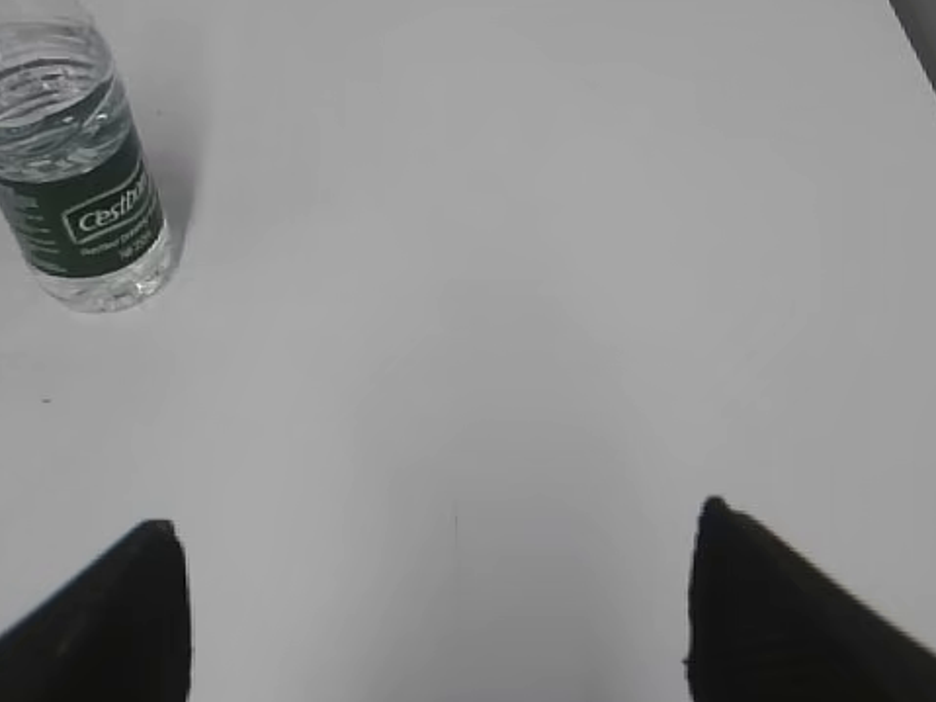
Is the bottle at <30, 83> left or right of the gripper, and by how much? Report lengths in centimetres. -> Around 13.4 centimetres left.
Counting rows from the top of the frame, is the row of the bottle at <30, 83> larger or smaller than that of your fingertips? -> The row number is smaller for the bottle at <30, 83>.
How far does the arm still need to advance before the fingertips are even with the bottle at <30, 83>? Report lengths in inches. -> Approx. 9.5 inches.
